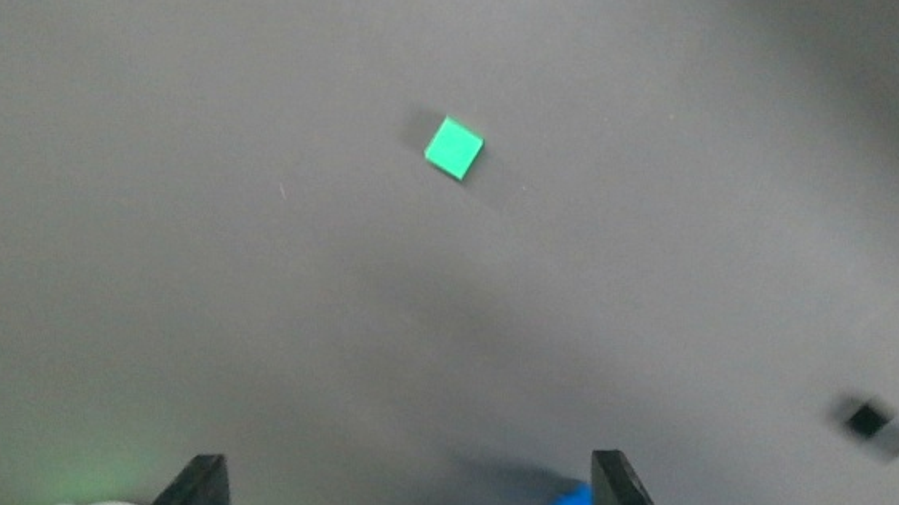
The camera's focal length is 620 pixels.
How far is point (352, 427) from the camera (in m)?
0.615
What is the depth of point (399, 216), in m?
0.555
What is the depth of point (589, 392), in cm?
59.3
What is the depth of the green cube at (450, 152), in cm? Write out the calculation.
Physical size ≈ 3.9 cm
Opposite edges: (441, 168), (466, 128)
Apparent size = √((466 - 441)² + (168 - 128)²) = 47 px
Depth = focal length · physical size / apparent size = 620 · 3.9 / 47 = 51.4 cm
